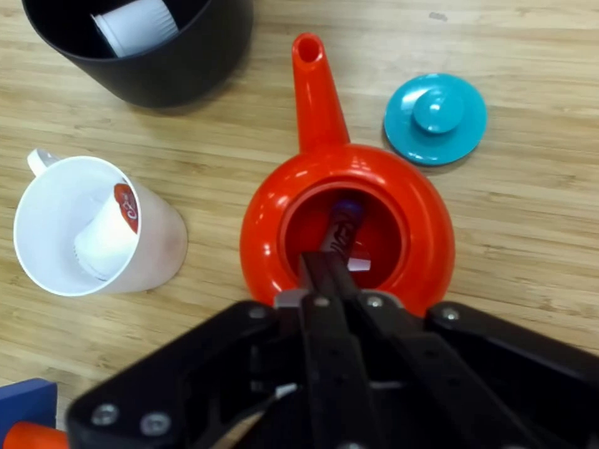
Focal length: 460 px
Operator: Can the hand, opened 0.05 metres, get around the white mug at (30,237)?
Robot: Nope.
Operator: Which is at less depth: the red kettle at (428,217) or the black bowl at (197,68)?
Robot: red kettle
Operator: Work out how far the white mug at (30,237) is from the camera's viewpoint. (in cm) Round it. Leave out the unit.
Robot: 25
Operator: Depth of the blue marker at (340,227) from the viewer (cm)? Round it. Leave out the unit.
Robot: 22
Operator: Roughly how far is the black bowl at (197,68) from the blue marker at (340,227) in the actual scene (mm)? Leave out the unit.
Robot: 128
